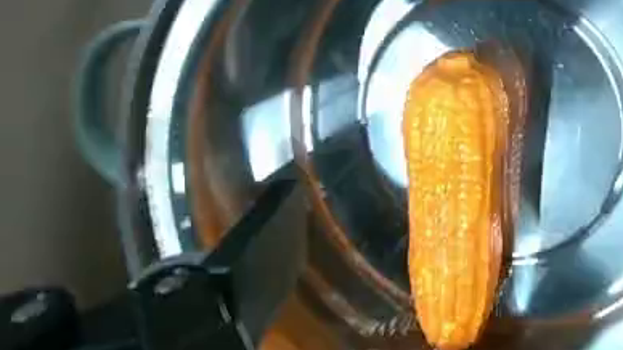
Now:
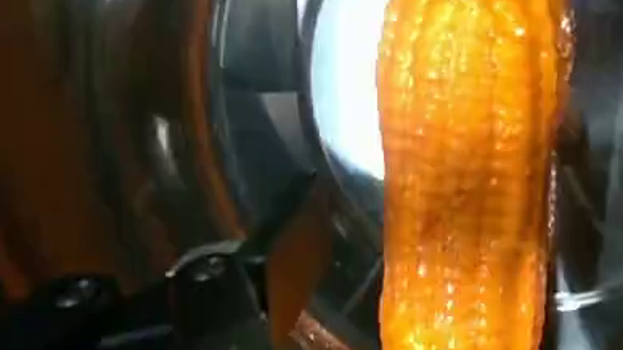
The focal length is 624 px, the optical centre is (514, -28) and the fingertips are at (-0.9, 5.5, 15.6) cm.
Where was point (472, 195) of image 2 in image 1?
[452, 194]
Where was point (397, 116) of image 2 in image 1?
[412, 151]
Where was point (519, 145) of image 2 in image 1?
[475, 166]
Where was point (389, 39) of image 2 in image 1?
[407, 110]
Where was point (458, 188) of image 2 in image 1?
[444, 190]
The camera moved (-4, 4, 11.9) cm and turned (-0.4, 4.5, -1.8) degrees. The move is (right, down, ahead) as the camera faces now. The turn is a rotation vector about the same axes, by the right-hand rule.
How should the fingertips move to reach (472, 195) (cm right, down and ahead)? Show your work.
In image 1: (452, 194)
Lens distortion: small
Without the rotation = (452, 194) rotated by (0.4, -4.5, 1.8) degrees = (395, 189)
Shift in x = 395 − 472 = -77 px
Pixels from centre = 395 − 514 = -119 px
Depth = (focal length × move right − pixels from centre × move ahead) / shift = (624 × (-4) − (-119) × 11.9) / (-77) = (-2496 − (-1416.1)) / (-77) = -1079.9 / (-77) = 14.0 cm
Right of the camera = (x − centre x) × depth / focal length = (472 − 514) × 14.0 / 624 = -0.9 cm
Down from the camera = (y − centre y) × depth / focal length = (195 − (-28)) × 14.0 / 624 = 5.0 cm
Offset = (right, down, depth) − fingertips = (-0.9, 5.0, 14.0) − (-0.9, 5.5, 15.6) = (0.0, -0.5, -1.6) cm
Between the fingers? yes
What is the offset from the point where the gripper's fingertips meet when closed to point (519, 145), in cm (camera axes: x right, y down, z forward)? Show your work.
In image 1: (475, 166)
Lens distortion: small
Without the rotation = (475, 166) rotated by (0.4, -4.5, 1.8) degrees = (420, 161)
Shift in x = 420 − 519 = -99 px
Pixels from centre = 420 − 514 = -94 px
Depth = (focal length × move right − pixels from centre × move ahead) / shift = (624 × (-4) − (-94) × 11.9) / (-99) = (-2496 − (-1118.6)) / (-99) = -1377.4 / (-99) = 13.9 cm
Right of the camera = (x − centre x) × depth / focal length = (519 − 514) × 13.9 / 624 = 0.1 cm
Down from the camera = (y − centre y) × depth / focal length = (145 − (-28)) × 13.9 / 624 = 3.9 cm
Offset = (right, down, depth) − fingertips = (0.1, 3.9, 13.9) − (-0.9, 5.5, 15.6) = (1.0, -1.6, -1.7) cm
Between the fingers? maybe
